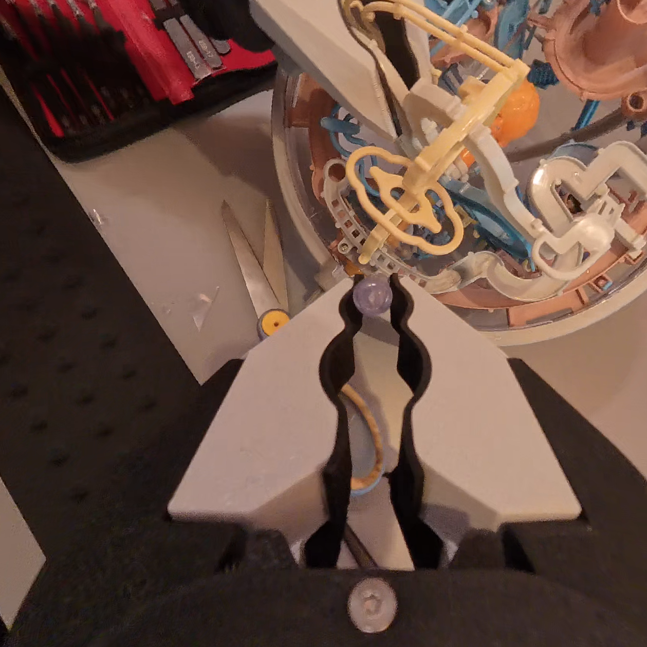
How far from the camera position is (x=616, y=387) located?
24.7cm

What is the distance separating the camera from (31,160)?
289mm

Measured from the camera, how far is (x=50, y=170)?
11.51 inches

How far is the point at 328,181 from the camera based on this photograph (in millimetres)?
187

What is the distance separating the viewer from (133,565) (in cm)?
6.1

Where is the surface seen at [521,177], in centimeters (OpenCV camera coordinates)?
(13.4, -9.8, 25.9)

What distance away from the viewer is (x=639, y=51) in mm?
156

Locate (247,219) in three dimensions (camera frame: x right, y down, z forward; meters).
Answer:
(-0.047, -0.071, 0.288)

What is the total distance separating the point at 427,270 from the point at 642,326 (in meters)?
0.190

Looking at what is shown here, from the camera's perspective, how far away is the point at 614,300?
16.4cm

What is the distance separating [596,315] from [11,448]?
0.960 feet

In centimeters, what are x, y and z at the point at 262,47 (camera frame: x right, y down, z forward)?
(-2.1, -10.7, 16.2)

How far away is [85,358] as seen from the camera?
0.250 meters

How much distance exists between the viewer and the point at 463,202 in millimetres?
160

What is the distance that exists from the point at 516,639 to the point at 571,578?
1.4cm

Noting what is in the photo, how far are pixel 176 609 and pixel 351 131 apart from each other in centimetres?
17.1
